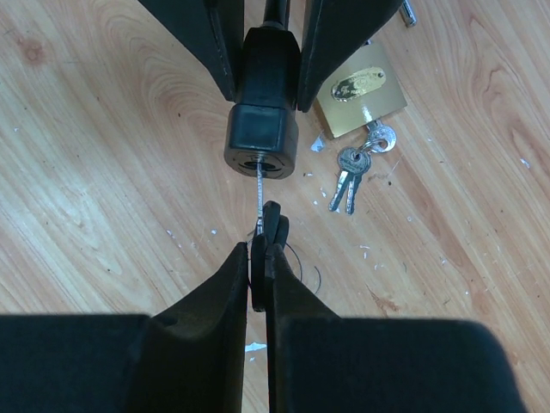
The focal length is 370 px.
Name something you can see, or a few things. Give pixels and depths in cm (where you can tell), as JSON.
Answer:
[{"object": "black-headed key", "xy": [268, 231]}, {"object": "black padlock", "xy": [261, 112], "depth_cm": 12.4}, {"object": "brass padlock", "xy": [361, 99], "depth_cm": 22.6}]

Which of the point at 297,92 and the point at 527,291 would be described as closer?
the point at 297,92

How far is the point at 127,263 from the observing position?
0.21 meters

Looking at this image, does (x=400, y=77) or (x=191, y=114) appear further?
(x=400, y=77)

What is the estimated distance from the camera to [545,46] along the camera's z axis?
274 millimetres

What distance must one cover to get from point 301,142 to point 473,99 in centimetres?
13.2

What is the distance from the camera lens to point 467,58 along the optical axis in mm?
260

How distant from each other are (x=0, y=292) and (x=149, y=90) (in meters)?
0.14

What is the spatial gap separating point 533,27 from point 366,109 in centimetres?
16.1

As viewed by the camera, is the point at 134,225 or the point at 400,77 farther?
the point at 400,77

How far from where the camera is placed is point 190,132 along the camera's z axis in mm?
222

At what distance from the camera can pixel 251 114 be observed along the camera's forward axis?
4.88 inches

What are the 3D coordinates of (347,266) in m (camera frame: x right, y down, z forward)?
(0.047, 0.039, 0.242)

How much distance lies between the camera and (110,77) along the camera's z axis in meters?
0.21

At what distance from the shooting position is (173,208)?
220mm

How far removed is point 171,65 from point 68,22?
0.06 metres

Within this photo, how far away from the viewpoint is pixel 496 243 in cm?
26.5

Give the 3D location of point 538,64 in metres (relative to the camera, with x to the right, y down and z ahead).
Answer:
(0.197, -0.106, 0.273)
